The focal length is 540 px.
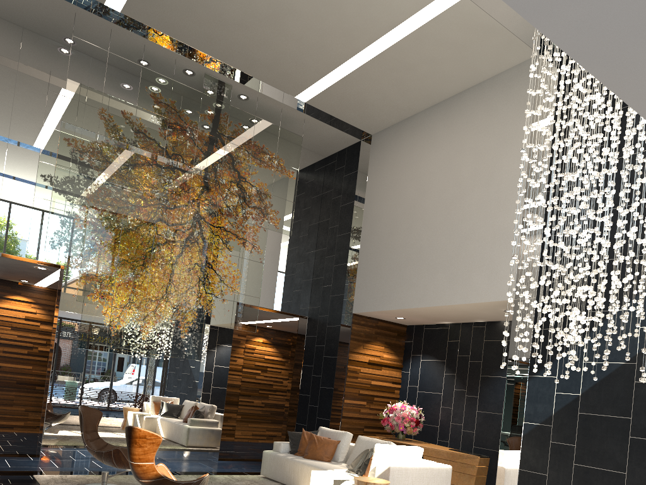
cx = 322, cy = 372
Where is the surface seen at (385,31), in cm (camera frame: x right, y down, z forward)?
(78, -425, 678)

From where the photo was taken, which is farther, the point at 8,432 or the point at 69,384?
the point at 8,432

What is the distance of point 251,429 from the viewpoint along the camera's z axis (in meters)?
13.1

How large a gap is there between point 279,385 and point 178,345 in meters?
5.68

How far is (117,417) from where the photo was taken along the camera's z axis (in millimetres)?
8468

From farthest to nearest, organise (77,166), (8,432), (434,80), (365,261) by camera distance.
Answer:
(8,432) → (365,261) → (434,80) → (77,166)

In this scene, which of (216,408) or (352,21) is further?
(216,408)

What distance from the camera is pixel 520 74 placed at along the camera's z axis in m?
7.07

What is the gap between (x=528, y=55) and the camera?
693cm

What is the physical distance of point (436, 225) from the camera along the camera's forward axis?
7987 millimetres

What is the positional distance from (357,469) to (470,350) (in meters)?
3.28

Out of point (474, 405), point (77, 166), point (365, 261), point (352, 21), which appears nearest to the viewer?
point (352, 21)

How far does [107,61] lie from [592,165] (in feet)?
23.2

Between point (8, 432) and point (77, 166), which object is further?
point (8, 432)

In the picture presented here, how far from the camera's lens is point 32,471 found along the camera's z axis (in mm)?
6830

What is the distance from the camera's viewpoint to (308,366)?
33.8ft

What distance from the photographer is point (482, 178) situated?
7387 mm

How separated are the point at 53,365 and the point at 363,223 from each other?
17.9 feet

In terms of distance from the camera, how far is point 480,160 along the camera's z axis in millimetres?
7460

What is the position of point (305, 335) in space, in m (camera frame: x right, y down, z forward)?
(-0.33, -0.74, 10.48)

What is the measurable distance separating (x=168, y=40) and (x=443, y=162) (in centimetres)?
420

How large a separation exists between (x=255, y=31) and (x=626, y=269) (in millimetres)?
5562

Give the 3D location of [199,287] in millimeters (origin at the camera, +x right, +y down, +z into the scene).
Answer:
(-1867, -1289, 8192)
